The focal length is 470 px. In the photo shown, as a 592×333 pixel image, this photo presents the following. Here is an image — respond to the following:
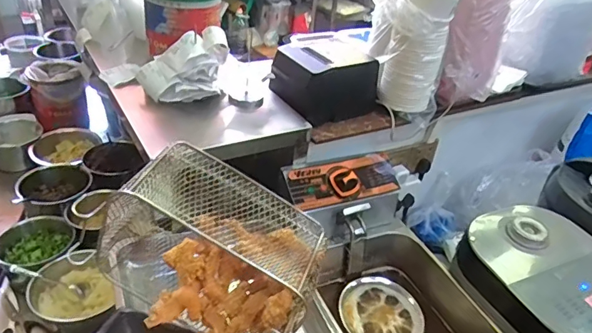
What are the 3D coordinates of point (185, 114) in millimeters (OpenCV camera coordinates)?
(-199, -94, 851)

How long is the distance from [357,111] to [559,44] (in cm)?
49.6

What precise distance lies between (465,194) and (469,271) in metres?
0.43

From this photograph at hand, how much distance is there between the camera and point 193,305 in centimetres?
51.0

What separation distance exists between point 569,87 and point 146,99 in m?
0.99

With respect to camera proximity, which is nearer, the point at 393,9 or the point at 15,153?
the point at 393,9

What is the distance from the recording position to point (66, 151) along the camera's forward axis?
1240mm

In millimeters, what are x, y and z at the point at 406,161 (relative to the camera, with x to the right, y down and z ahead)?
(245, -12, 1048)

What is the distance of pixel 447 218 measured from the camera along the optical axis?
112.9 centimetres

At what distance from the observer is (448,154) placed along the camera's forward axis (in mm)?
1523

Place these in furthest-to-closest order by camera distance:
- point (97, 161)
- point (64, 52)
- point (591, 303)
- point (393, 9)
point (64, 52) > point (97, 161) > point (393, 9) > point (591, 303)

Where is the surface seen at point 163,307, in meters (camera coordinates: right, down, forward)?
(-0.142, 0.152, 0.508)

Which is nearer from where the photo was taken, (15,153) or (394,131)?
(394,131)

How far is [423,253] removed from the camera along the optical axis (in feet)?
2.89

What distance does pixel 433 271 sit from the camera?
869 mm

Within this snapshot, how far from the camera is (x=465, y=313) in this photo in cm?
81.6

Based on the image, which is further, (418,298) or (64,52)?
(64,52)

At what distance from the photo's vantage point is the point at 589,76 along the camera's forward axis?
1.22 m

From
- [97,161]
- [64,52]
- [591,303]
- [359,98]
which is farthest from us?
[64,52]

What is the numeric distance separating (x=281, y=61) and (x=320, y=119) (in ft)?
0.44

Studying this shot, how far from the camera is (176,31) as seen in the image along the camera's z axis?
2.919 ft

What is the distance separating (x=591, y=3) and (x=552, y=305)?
26.46 inches

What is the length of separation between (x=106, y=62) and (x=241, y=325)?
0.76 m
